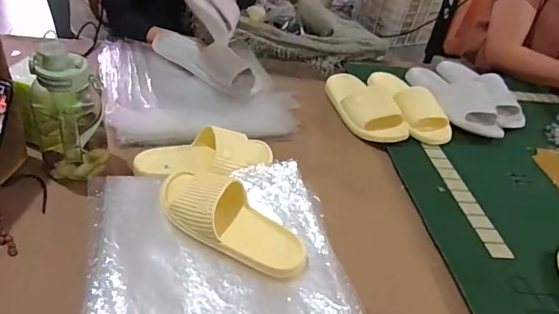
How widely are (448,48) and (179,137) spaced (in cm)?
129.2

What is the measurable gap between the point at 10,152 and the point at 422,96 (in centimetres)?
83.6

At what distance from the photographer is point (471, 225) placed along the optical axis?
743 mm

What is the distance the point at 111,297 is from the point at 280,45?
0.82 m

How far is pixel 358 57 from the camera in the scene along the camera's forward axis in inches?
45.44

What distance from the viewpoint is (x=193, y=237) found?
23.68 inches

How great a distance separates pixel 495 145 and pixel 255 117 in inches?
20.57

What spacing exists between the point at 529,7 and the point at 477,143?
1.641 ft

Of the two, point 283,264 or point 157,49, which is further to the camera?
point 157,49

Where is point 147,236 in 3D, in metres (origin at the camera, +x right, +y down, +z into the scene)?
(-0.189, 0.114, 0.585)

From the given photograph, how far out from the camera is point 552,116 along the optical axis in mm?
1072

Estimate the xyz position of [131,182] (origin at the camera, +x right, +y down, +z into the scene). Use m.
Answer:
(-0.234, 0.040, 0.643)

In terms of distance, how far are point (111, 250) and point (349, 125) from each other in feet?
1.83

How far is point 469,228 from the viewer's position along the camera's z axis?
0.74 m

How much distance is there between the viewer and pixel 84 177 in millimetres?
660

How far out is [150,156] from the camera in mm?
710

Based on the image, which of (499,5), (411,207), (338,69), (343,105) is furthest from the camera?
(499,5)

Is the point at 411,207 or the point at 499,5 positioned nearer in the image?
the point at 411,207

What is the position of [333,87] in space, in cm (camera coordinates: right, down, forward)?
(12.6, -16.5, 102.8)

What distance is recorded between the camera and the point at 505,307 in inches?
24.68

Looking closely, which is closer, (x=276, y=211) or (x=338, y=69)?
(x=276, y=211)

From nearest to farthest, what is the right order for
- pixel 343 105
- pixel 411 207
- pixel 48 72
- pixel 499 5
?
1. pixel 48 72
2. pixel 411 207
3. pixel 343 105
4. pixel 499 5

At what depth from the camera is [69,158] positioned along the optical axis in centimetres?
64.2
